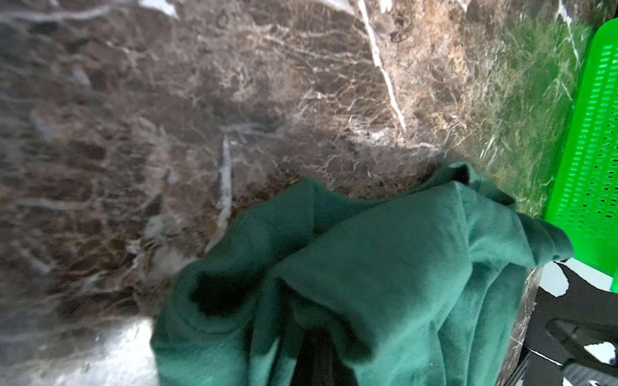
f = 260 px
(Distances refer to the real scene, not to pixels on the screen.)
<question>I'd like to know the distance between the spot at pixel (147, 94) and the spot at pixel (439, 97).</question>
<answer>16.1 centimetres</answer>
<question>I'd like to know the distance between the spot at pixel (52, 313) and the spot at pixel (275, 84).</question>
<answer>9.7 centimetres</answer>
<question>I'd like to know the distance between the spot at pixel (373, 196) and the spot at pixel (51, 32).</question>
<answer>13.6 centimetres</answer>
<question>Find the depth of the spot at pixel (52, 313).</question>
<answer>7.8 centimetres</answer>
